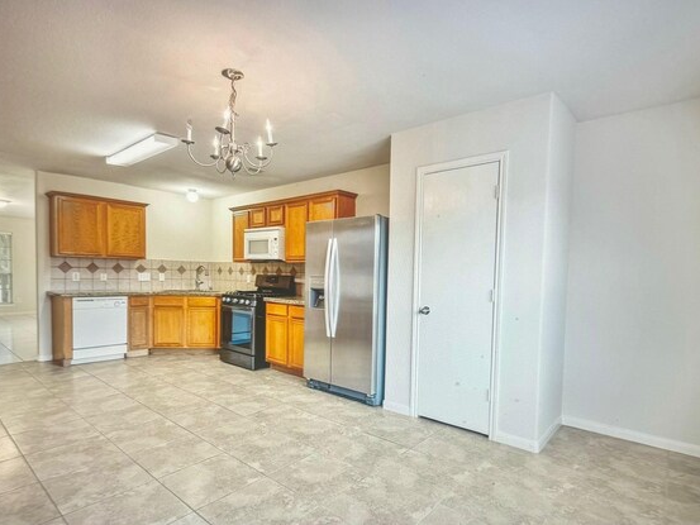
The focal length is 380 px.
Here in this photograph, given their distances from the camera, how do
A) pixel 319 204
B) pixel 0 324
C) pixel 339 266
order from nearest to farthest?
pixel 339 266 < pixel 319 204 < pixel 0 324

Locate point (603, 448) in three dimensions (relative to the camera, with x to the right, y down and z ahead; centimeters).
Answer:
(186, 137, 276)

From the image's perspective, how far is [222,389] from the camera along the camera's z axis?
4.06 metres

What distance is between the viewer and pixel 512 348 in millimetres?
2800

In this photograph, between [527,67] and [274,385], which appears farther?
[274,385]

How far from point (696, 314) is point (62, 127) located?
17.7 ft

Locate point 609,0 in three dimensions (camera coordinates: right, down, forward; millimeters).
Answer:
(1201, -1212, 1734)

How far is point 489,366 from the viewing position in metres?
2.90

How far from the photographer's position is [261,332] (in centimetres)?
495

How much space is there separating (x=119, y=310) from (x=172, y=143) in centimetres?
295

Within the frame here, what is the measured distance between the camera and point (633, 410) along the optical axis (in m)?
2.90

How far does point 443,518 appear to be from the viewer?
196 centimetres

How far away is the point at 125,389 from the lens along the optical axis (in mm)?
4028

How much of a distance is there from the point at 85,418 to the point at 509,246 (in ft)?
12.2

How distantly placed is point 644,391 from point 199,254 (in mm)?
6391

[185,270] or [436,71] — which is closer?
[436,71]

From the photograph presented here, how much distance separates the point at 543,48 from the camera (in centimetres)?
212

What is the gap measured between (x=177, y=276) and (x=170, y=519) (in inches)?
201

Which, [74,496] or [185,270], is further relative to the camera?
[185,270]

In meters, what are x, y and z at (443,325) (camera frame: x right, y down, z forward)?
(0.78, 0.53, 3.14)

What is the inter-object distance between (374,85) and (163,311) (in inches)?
183

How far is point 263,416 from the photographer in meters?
3.30

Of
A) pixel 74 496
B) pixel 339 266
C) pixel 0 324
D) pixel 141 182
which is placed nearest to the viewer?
pixel 74 496
